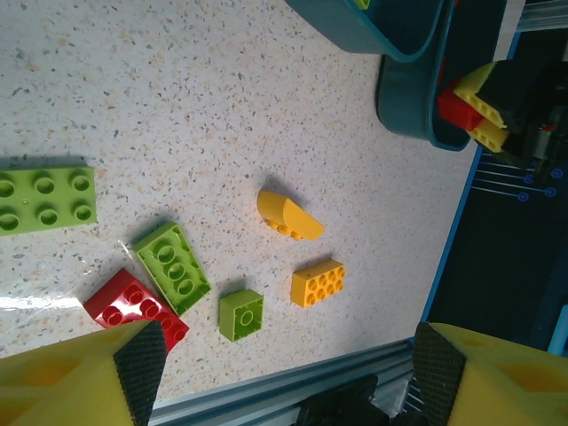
Question: Compute the depth of the surface at (131, 405) in camera coordinates. Tell me briefly.
Answer: The surface at (131, 405) is at a depth of 74mm.

Question: Tell me how far it is between the red brick seen at (136, 311) and the small green cube seen at (240, 314). Use a full sentence.
Answer: The vector from the red brick seen at (136, 311) to the small green cube seen at (240, 314) has a length of 91mm.

Question: what's the real distance the surface at (131, 405) to the surface at (335, 299)
Use a full sentence.
Answer: The real-world distance between the surface at (131, 405) and the surface at (335, 299) is approximately 366mm.

